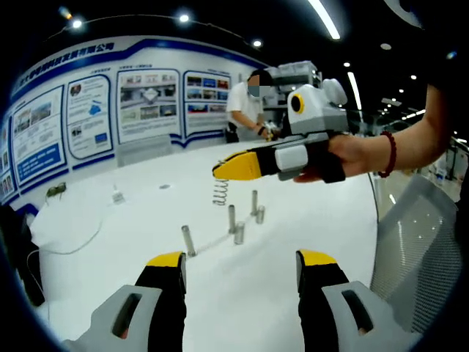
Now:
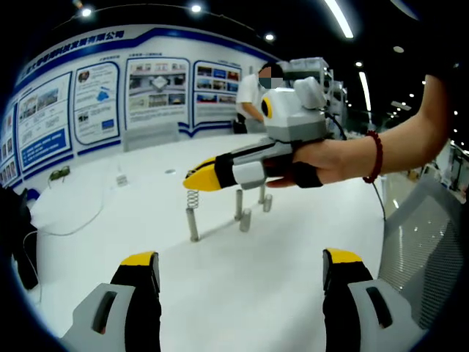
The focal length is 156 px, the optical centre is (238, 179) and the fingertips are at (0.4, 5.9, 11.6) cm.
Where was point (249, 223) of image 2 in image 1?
[243, 235]
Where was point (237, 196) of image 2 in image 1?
[229, 212]
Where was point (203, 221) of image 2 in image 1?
[198, 237]
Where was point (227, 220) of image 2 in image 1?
[221, 234]
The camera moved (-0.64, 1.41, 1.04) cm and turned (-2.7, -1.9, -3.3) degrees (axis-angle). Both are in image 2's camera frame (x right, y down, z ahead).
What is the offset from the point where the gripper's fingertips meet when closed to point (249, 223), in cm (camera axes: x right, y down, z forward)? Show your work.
Match in image 1: (243, 235)
Lens distortion: small
Without the rotation = (243, 235) rotated by (2.7, 1.9, 3.3) degrees = (245, 227)
Parallax in x = 245 - 249 = -4 px, too small to triangulate
Depth by eye ≈ 26.2 cm
Right of the camera ≈ 1.9 cm
Down from the camera ≈ 7.6 cm
Offset = (right, down, depth) - fingertips = (1.9, 7.6, 26.2) - (0.4, 5.9, 11.6) = (1.5, 1.7, 14.6) cm
If I closed now, would that point be between the fingertips? no
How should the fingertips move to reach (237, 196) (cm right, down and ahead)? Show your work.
Match in image 1: (229, 212)
Lens distortion: small
Without the rotation = (229, 212) rotated by (2.7, 1.9, 3.3) degrees = (233, 204)
Parallax in y = 204 - 196 = 8 px, too small to triangulate
Depth by eye ≈ 26.0 cm
Right of the camera ≈ 0.0 cm
Down from the camera ≈ 2.9 cm
Offset = (right, down, depth) - fingertips = (0.0, 2.9, 26.0) - (0.4, 5.9, 11.6) = (-0.4, -3.0, 14.4) cm
If I closed now, would that point be between the fingertips? no
